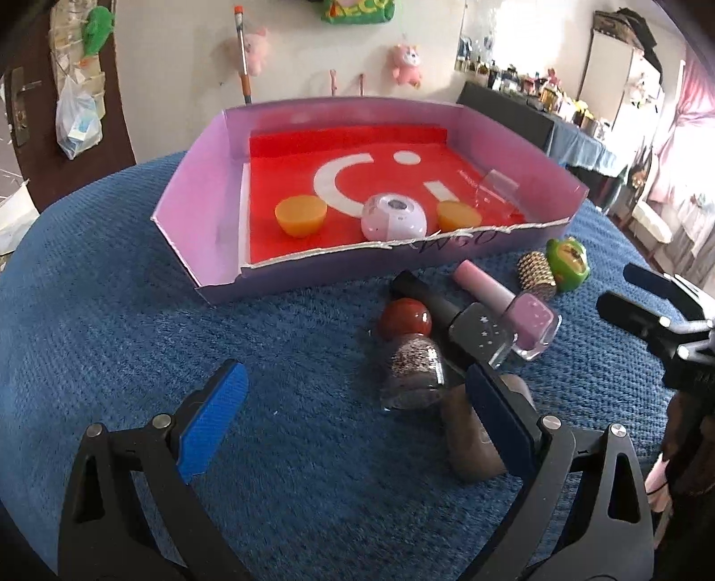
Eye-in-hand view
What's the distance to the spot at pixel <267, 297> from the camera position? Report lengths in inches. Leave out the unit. 6.3
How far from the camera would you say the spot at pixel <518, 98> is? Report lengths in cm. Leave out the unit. 97.4
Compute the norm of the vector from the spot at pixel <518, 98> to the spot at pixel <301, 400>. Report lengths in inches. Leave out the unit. 62.0
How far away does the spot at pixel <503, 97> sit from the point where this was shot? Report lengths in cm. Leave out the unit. 97.3
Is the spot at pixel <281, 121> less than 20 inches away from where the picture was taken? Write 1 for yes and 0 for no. 1
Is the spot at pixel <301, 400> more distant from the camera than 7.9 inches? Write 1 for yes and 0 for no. 0
